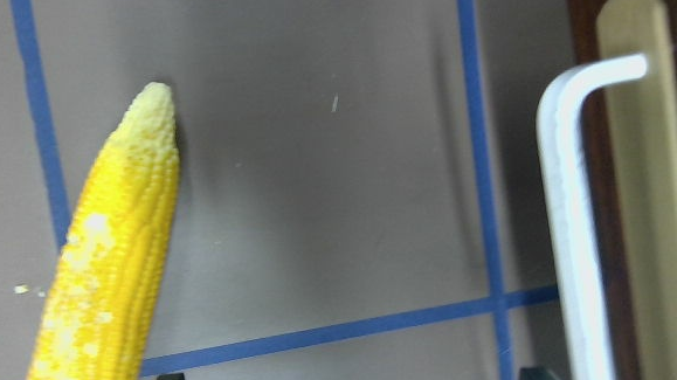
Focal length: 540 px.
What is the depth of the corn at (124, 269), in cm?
25.2
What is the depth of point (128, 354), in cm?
26.6
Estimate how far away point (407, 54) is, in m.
0.312
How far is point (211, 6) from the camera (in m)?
0.293
